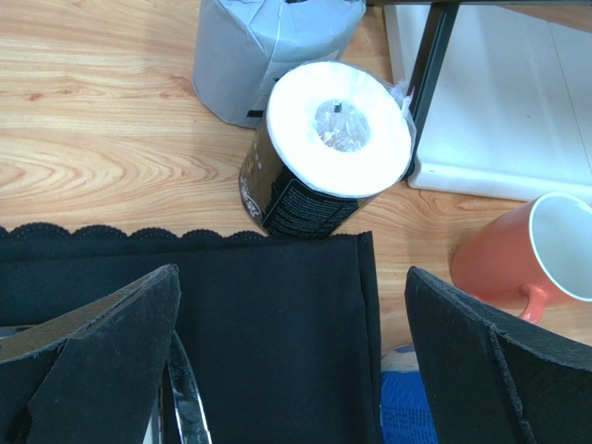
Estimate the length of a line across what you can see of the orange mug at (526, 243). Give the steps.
Actual size ≈ 7.4 cm
Edge pixels: (514, 209), (549, 306)
Apparent size = √((549 − 514)² + (306 − 209)²) = 103 px
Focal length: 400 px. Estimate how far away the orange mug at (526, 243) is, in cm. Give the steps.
Depth = focal length × actual size ÷ apparent size = 400 × 7.4 ÷ 103 = 28.7 cm
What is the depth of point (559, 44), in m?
0.509
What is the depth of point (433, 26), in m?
0.329
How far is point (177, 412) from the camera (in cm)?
25.9
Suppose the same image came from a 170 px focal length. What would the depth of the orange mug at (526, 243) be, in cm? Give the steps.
Depth = focal length × actual size ÷ apparent size = 170 × 7.4 ÷ 103 = 12.2 cm
